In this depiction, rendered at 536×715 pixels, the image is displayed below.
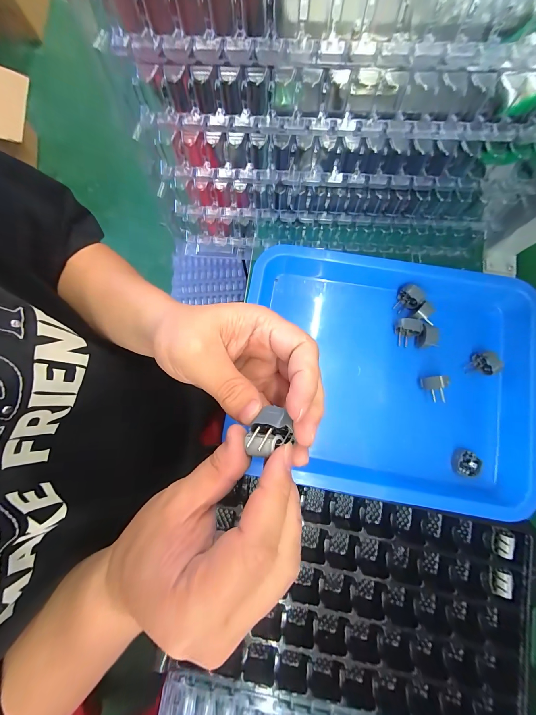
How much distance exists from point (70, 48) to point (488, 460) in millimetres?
2039

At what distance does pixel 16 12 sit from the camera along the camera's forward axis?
3.772ft

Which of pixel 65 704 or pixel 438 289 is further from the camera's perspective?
pixel 438 289

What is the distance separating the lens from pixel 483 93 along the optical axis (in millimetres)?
199

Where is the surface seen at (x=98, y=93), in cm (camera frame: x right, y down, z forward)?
(-79.8, -123.9, 131.5)

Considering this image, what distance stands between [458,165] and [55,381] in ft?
1.260

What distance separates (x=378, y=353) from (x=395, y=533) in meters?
0.193

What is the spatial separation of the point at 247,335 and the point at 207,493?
0.314ft

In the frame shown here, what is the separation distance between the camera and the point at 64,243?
10.89 inches

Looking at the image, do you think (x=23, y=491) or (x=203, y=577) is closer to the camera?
(x=203, y=577)

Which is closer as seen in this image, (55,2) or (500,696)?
(500,696)

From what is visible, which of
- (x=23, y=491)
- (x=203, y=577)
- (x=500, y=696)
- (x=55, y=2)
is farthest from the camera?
(x=55, y=2)

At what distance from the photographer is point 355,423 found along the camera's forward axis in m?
0.330

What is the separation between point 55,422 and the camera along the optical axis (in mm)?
233

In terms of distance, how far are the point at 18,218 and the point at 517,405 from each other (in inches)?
20.95

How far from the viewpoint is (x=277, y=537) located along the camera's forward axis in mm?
127

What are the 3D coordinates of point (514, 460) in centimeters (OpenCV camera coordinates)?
(27.0, 11.3, 30.7)

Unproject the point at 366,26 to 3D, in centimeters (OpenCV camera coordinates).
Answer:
(6.2, -20.7, 17.5)

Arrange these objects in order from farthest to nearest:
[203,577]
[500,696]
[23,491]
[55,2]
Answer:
[55,2], [500,696], [23,491], [203,577]

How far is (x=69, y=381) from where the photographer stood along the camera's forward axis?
22.8cm

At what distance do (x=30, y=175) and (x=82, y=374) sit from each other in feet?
0.674

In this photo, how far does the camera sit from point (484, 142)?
230 mm

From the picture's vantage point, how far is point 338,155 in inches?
9.83
